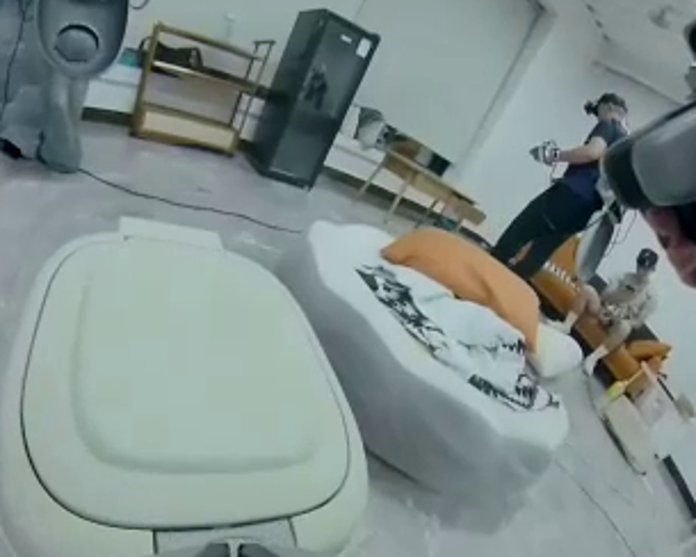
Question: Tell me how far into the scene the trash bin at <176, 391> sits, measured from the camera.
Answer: It's 157 millimeters away.

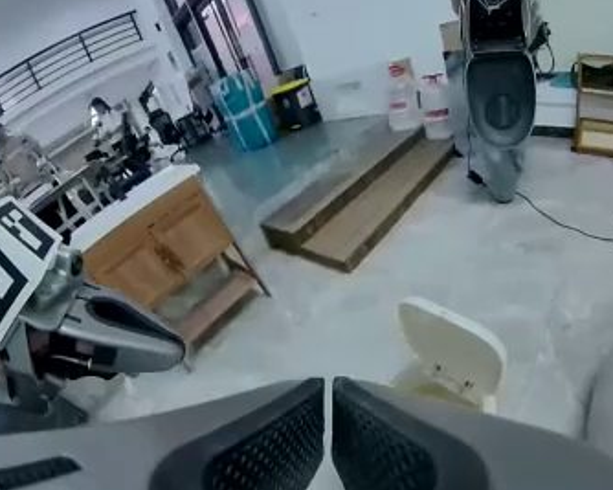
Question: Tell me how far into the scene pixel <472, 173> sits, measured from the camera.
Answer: It's 1606 millimeters away.

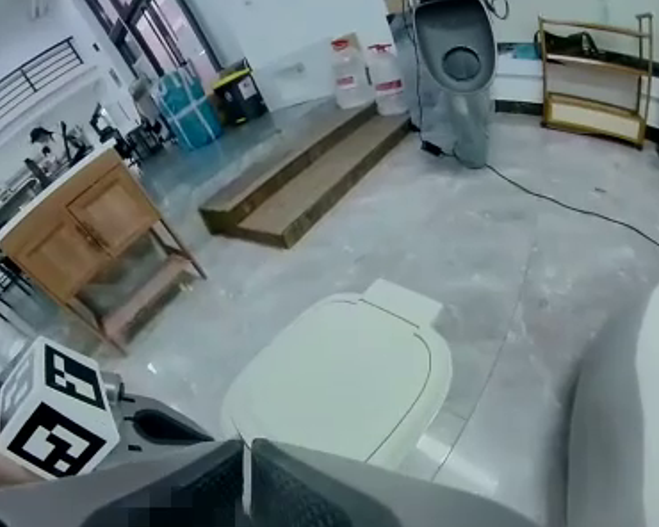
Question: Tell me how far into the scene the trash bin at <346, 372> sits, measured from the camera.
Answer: It's 308 millimeters away.

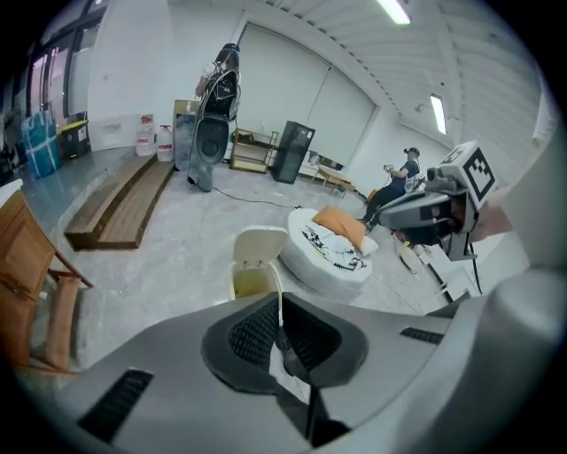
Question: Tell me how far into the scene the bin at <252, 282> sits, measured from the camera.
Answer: It's 688 millimeters away.

